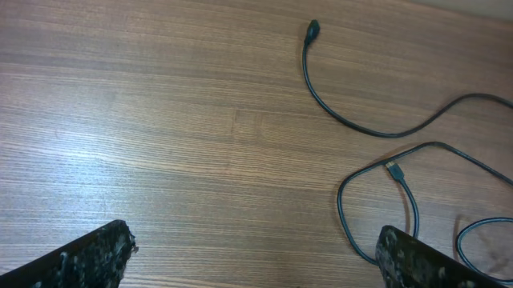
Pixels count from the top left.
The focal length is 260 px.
Looking at this wrist-camera photo, should the end effector go up or down to be pointed right at the black plug at (314, 28)? Return JSON.
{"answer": "up"}
Along the line the hand is pointing, how far ahead of the fingertips does the black plug at (314, 28) lie? (Unit: centimetres) A rough figure will do. Return JSON.
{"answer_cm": 39}
On which side, left or right, of the fingers is the black plug at (314, 28)? Return JSON.
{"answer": "right"}
